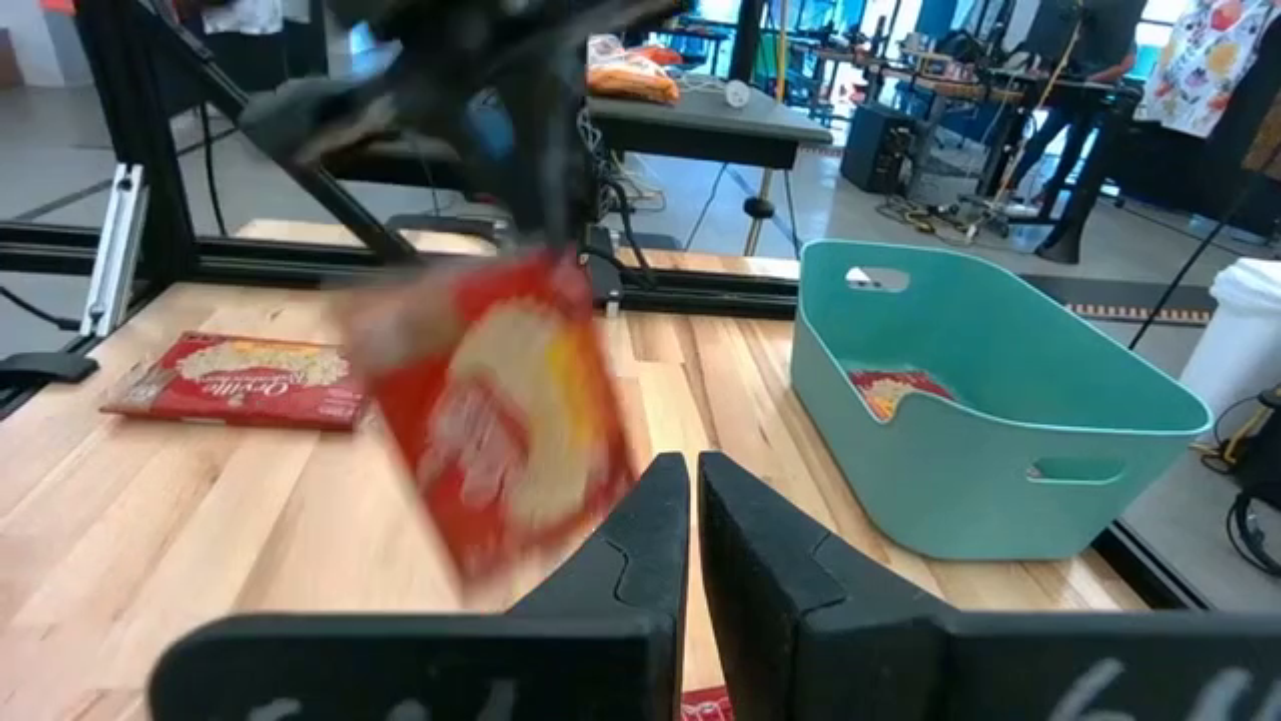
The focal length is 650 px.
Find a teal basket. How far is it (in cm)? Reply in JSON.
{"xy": [997, 471], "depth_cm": 36.0}
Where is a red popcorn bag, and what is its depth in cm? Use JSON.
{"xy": [229, 379], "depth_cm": 45.9}
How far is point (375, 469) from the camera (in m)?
0.419
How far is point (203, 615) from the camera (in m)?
0.313
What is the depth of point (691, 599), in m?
0.355
